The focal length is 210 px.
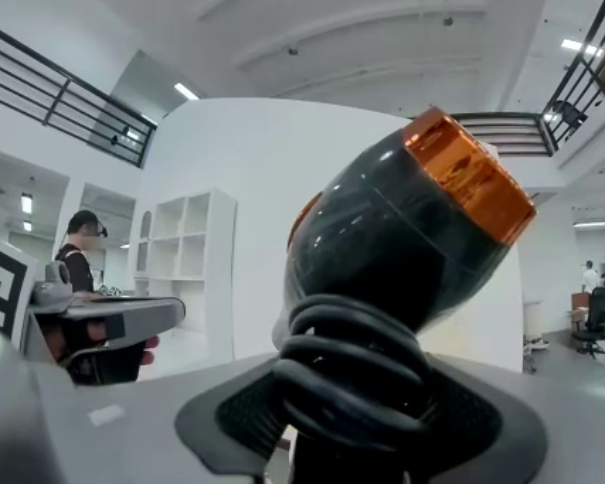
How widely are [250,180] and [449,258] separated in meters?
1.811

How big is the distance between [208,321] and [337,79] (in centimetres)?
517.0

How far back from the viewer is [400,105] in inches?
168.29

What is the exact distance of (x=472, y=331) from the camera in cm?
80.8

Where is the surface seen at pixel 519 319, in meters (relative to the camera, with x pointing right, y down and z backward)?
(1.105, 0.416, -0.713)

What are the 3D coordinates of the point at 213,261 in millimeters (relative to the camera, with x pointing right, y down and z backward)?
(-629, 130, -1502)

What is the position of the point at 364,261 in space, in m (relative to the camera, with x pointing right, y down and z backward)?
(0.023, 0.007, -0.076)

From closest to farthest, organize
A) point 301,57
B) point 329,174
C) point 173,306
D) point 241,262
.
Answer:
point 173,306
point 329,174
point 241,262
point 301,57

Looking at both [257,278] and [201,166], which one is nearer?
[257,278]

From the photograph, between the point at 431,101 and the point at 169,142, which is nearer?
the point at 169,142

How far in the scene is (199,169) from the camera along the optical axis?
2.108m

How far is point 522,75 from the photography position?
7.084ft

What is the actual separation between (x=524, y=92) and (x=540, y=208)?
2.858m

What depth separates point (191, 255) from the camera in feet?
5.337

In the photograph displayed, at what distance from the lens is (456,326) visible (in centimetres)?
84.8

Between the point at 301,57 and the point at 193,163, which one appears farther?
the point at 301,57

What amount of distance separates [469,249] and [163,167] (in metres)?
3.210

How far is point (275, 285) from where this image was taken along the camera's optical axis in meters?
1.463

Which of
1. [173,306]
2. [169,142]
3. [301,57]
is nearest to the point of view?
[173,306]

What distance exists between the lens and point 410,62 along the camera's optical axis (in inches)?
130.68

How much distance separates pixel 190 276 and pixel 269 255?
61.1 cm

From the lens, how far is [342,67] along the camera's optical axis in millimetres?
3838

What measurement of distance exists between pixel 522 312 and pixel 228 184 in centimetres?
227.5
